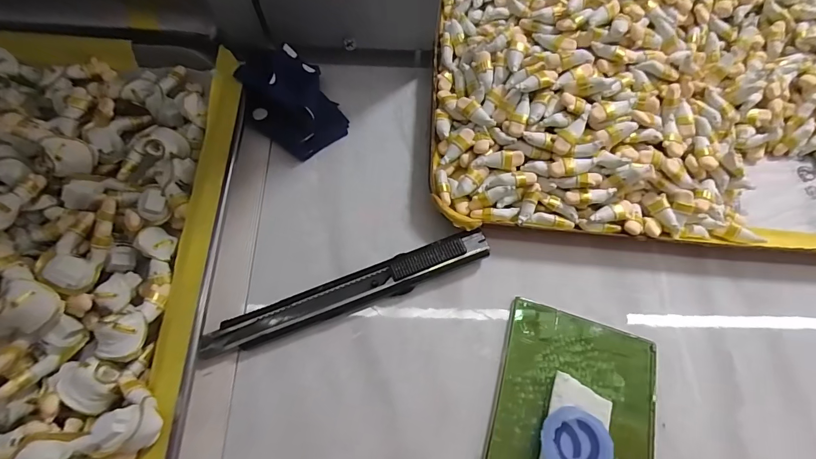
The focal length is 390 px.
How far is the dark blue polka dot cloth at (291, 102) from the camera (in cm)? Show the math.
Opposite edges: (254, 53), (313, 156)
Actual size across the line of sight ≈ 6.1 cm
Size in pixels = √((313 − 254)² + (156 − 53)²) = 119 px
Distance from the camera = focal length × actual size / size in pixels = 390 × 6.1 / 119 = 20.0 cm
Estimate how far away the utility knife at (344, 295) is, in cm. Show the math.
Opposite edges: (198, 351), (486, 241)
Actual size across the line of sight ≈ 14.1 cm
Size in pixels = √((486 − 198)² + (351 − 241)²) = 308 px
Distance from the camera = focal length × actual size / size in pixels = 390 × 14.1 / 308 = 17.9 cm
